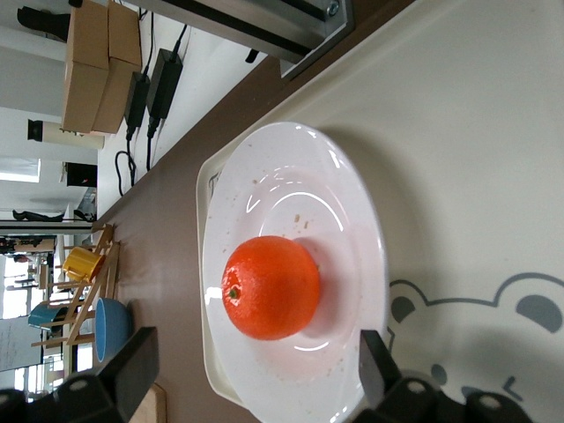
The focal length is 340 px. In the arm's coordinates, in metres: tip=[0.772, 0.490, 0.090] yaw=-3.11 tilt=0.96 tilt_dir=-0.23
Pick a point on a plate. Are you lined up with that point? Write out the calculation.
Plate: pixel (288, 184)
Where the gripper would land, going straight down: (363, 316)
Gap right in the picture ≈ -0.068 m
Gap up in the picture ≈ 0.091 m
Picture right, in the arm's axes = (cos(yaw), sin(yaw)) = (cos(-3.11), sin(-3.11)) = (-1.000, -0.032)
Picture up, in the arm's axes = (-sin(yaw), cos(yaw)) = (0.032, -1.000)
Move = gap right × picture right + gap up × picture up = -0.068 × (-1.000, -0.032) + 0.091 × (0.032, -1.000) = (0.071, -0.089) m
Goal = tip + move = (0.772, 0.490) + (0.071, -0.089) = (0.843, 0.401) m
Distance to move = √(0.071² + (-0.089)²) = 0.114 m
Lined up (within 0.02 m)? 0.114 ≥ 0.02, so no
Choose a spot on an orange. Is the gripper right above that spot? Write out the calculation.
Orange: pixel (270, 275)
Where the gripper would land, going straight down: (363, 316)
Gap right in the picture ≈ -0.039 m
Gap up in the picture ≈ 0.025 m
Picture right, in the arm's axes = (cos(yaw), sin(yaw)) = (cos(-3.11), sin(-3.11)) = (-1.000, -0.032)
Picture up, in the arm's axes = (-sin(yaw), cos(yaw)) = (0.032, -1.000)
Move = gap right × picture right + gap up × picture up = -0.039 × (-1.000, -0.032) + 0.025 × (0.032, -1.000) = (0.040, -0.024) m
Goal = tip + move = (0.772, 0.490) + (0.040, -0.024) = (0.812, 0.466) m
Distance to move = √(0.040² + (-0.024)²) = 0.047 m
Lined up (within 0.02 m)? 0.047 ≥ 0.02, so no
